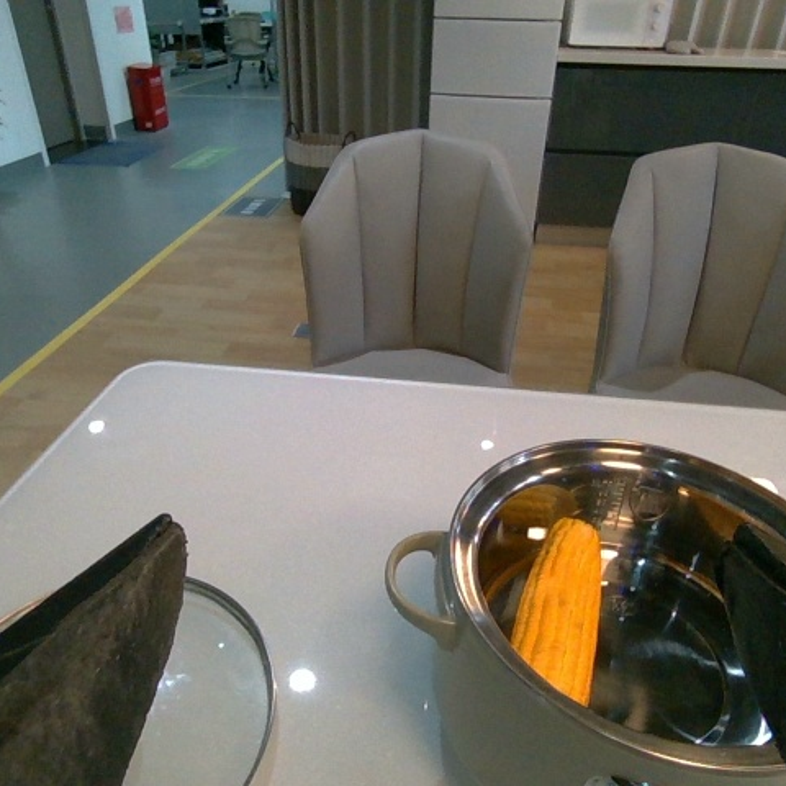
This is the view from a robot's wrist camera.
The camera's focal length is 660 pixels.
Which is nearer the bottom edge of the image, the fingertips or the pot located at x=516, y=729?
the pot located at x=516, y=729

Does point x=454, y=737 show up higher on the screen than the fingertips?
no

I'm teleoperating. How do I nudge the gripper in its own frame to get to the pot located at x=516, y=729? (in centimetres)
5.7 cm right / 24.3 cm down / 12.8 cm forward

